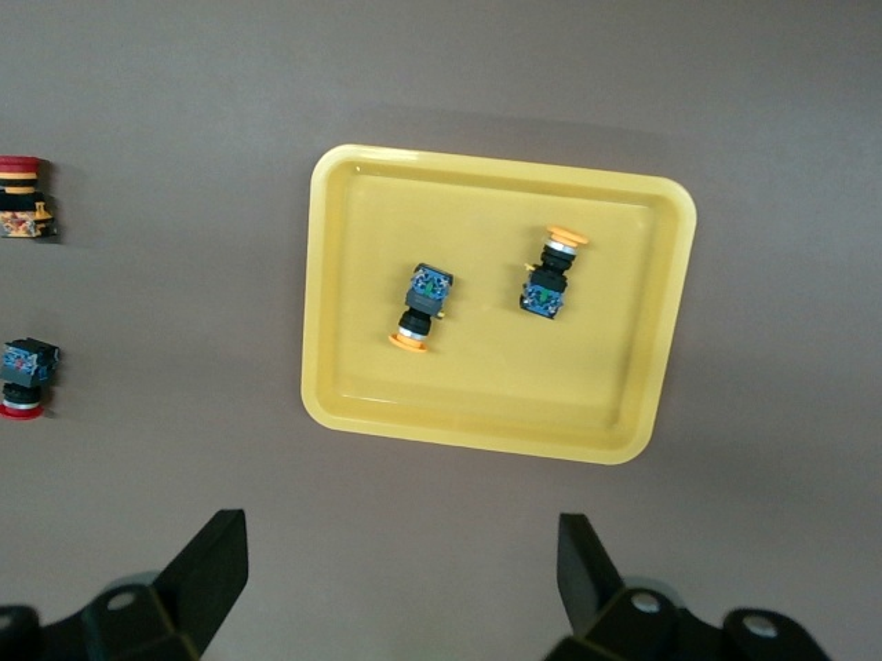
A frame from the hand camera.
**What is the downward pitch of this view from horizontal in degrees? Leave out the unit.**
76

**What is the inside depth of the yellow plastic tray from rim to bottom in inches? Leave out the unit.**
1.1

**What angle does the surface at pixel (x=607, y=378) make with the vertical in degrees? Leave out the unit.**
89

